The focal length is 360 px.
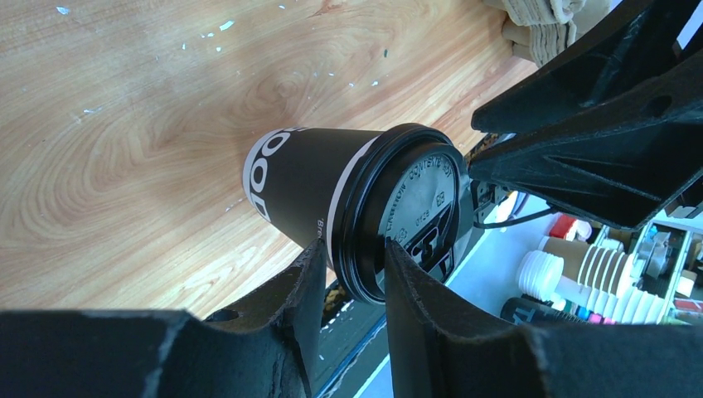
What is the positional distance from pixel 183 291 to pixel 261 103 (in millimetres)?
124

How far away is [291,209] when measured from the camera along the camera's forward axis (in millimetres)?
176

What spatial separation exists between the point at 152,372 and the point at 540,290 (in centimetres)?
76.4

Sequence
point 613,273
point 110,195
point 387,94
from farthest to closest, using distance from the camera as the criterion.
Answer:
point 613,273 → point 387,94 → point 110,195

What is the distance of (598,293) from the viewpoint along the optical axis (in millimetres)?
693

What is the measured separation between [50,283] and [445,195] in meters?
0.192

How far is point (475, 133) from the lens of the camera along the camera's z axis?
1.411 feet

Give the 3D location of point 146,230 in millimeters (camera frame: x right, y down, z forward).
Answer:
(-113, 15, 190)

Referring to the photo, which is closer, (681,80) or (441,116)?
(681,80)

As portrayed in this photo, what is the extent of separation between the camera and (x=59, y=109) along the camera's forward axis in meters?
0.151

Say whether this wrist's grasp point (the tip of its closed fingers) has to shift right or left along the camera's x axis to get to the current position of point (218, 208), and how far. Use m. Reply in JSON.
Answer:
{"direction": "left", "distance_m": 0.083}

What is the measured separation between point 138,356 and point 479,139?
454mm

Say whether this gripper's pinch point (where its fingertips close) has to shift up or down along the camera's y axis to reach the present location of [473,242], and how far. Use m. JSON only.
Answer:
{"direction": "down", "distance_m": 0.039}

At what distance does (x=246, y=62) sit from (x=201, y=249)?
0.114 meters

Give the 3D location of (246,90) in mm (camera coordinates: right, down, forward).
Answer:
(-65, -66, 210)

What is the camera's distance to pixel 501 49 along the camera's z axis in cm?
41.9

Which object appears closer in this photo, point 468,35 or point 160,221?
point 160,221

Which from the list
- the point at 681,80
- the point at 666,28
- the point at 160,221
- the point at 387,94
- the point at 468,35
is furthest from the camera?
the point at 468,35

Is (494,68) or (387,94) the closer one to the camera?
(387,94)

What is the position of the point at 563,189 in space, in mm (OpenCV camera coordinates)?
(101, -6, 175)

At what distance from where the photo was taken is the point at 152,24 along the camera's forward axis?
167 millimetres

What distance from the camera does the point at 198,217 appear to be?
210mm

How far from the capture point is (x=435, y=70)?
1.109ft

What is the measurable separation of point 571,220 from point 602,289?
171mm

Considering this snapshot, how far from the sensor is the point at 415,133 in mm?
153

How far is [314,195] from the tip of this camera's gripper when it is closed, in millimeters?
30

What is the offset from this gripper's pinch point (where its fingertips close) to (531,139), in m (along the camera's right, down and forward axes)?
(0.079, -0.045, 0.010)
